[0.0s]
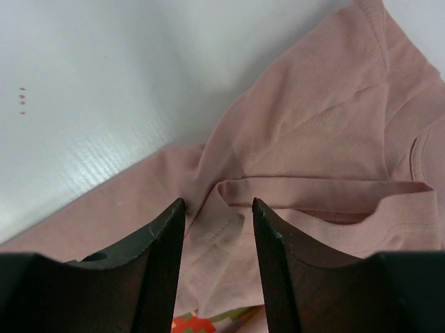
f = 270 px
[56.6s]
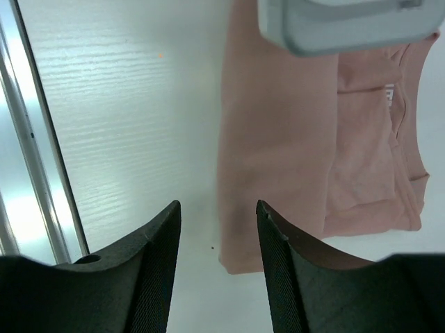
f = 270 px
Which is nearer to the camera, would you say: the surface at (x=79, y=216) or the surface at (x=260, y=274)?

the surface at (x=79, y=216)

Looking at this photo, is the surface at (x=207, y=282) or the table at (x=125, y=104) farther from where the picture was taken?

the surface at (x=207, y=282)

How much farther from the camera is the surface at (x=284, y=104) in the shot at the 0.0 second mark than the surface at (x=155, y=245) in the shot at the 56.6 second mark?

4.6 cm

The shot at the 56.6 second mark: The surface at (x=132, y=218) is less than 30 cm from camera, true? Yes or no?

yes

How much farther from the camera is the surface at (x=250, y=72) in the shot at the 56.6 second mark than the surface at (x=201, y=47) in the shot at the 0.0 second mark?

3.4 cm

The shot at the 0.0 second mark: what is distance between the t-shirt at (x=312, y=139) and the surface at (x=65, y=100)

13.8 cm

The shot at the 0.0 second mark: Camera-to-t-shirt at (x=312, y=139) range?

15.9 cm

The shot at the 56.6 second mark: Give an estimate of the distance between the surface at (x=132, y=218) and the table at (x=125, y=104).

8.5 cm

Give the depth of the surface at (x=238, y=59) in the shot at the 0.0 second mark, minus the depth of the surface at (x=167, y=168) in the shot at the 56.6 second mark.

-5.8 cm

